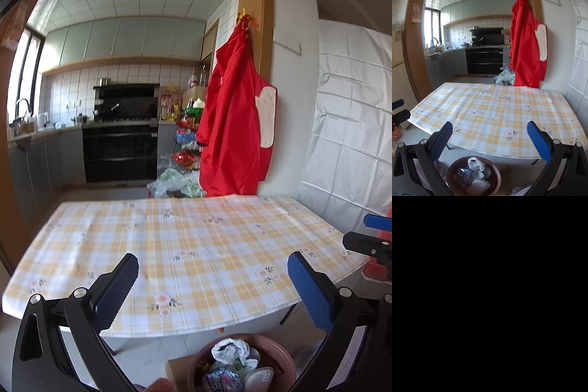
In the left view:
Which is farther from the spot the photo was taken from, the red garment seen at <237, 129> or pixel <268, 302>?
the red garment seen at <237, 129>
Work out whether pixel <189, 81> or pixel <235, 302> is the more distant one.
pixel <189, 81>
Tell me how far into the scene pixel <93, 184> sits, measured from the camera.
approximately 200.1 cm
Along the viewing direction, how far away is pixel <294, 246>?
approximately 54.8 cm
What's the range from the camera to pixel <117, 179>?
approximately 208.4 cm
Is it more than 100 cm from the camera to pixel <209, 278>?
no
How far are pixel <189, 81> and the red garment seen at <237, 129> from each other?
approximately 184.9 cm
